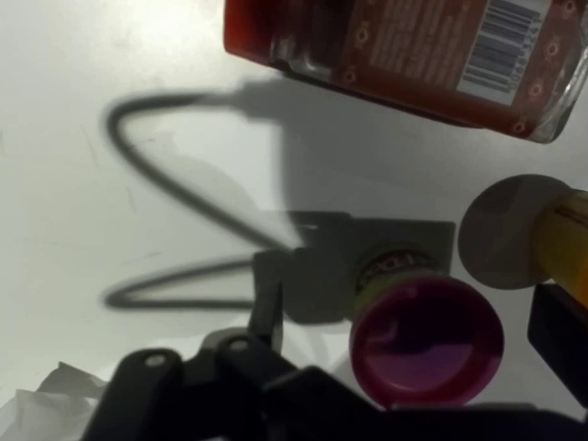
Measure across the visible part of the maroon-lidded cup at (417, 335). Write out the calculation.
True size: about 5.3 cm
Edges: (350, 336), (504, 334)
Size in the image = sqrt((504 - 350)^2 + (336 - 334)^2) = 154 px
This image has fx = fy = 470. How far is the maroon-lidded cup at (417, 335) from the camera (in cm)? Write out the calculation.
Distance = focal length * true size / size in the image = 470 * 5.3 / 154 = 16.2 cm
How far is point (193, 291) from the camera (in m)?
0.208
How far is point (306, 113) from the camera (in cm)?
18.1
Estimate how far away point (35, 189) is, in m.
0.187
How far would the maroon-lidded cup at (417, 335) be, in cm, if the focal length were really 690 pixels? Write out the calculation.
Distance = focal length * true size / size in the image = 690 * 5.3 / 154 = 23.7 cm
